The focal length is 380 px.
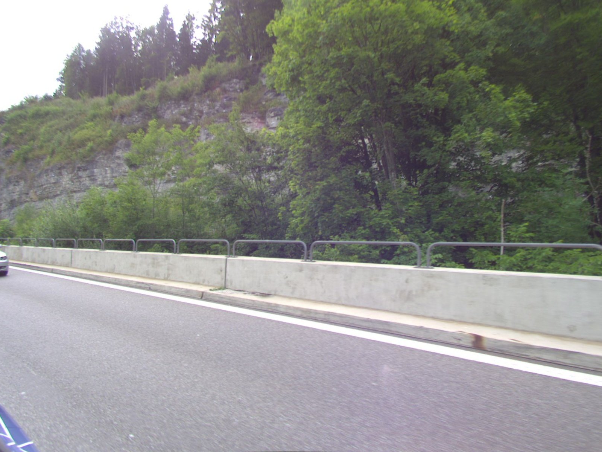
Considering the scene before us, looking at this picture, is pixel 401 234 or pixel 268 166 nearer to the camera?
pixel 401 234

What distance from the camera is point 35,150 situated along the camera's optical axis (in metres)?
59.7

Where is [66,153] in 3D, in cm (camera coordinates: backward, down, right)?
(-5447, -1042, -3462)

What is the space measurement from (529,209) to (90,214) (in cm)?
2755

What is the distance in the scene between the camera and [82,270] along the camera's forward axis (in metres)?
14.0

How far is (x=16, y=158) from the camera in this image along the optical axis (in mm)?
58292

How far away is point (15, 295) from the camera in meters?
9.07

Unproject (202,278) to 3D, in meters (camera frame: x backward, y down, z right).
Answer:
(-9.35, 1.28, -2.47)

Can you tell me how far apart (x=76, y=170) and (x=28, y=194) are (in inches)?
417

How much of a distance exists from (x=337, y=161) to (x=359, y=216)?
2.14 metres

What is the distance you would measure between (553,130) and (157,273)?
18.2m

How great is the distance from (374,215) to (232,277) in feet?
22.9

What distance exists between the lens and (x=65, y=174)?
52.3 m

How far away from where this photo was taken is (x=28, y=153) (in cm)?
5713

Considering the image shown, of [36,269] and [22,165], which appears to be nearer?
[36,269]

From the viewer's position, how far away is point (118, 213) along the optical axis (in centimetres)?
2620

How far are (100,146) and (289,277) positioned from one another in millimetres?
54706

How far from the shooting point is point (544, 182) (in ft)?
52.2

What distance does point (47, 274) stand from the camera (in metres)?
14.0

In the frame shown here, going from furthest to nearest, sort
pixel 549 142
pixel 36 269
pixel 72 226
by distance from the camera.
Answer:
pixel 72 226
pixel 549 142
pixel 36 269

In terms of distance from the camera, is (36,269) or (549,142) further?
(549,142)

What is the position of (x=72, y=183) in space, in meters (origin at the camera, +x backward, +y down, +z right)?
(-51.84, -5.83, -32.10)

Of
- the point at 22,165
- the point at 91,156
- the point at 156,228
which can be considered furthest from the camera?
the point at 22,165
